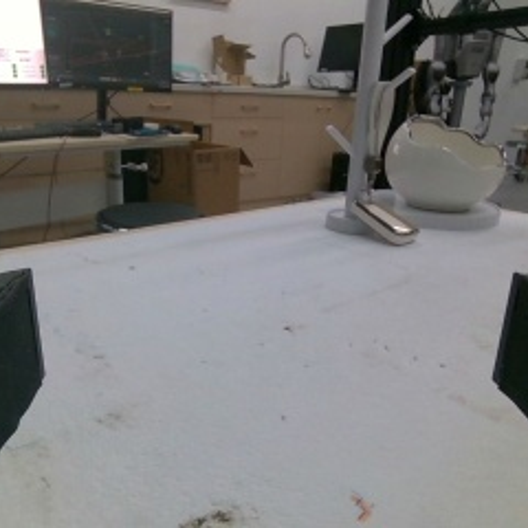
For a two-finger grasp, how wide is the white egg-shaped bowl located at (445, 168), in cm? Somewhere near 12.3 centimetres.
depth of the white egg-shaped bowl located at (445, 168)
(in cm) Approximately 52.8 centimetres.
